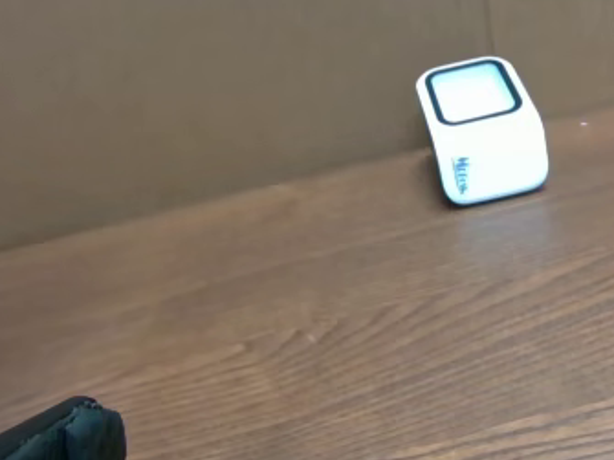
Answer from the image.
> Along the viewing direction, how far away is the surface at (451, 110)?
[a] 3in [b] 10in [c] 19in [d] 5in
c
> The surface at (413, 17) and the surface at (437, 365): distance?
[a] 14in [b] 4in [c] 8in [d] 27in
a
> Tell me the distance from the viewpoint to the surface at (413, 17).
[a] 42in [b] 81in [c] 22in [d] 12in
c
